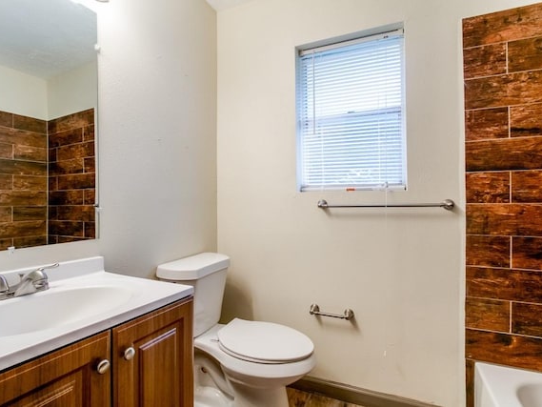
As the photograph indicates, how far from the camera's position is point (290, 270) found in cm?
192

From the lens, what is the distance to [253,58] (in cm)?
200

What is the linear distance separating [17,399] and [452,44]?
2.03 metres

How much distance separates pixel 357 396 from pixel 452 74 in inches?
67.0

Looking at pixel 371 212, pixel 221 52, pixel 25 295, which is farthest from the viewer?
pixel 221 52

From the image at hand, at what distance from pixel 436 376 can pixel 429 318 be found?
0.28 m

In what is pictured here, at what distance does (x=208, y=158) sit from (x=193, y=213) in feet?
1.20

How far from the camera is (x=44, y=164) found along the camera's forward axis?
116cm

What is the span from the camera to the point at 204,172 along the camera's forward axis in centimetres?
197

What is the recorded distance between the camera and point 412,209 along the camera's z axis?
1.65m

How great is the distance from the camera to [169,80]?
169 centimetres

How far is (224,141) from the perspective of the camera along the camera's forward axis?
2094mm

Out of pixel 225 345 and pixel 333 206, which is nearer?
pixel 225 345

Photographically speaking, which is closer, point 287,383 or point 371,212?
point 287,383

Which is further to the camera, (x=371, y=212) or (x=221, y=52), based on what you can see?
(x=221, y=52)

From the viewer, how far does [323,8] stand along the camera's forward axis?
182 cm

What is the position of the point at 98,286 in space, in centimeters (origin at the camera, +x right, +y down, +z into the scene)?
(-61, 29, 115)

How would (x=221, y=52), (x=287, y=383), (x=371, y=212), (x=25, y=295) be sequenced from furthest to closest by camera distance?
1. (x=221, y=52)
2. (x=371, y=212)
3. (x=287, y=383)
4. (x=25, y=295)

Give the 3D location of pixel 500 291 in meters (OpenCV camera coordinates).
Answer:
(1.04, 0.40, 1.51)

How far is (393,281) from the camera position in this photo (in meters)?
1.69

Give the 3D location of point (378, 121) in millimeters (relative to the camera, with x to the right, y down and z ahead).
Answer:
(576, -440, 1771)

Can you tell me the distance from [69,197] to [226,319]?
50.3 inches

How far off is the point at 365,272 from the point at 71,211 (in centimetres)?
140
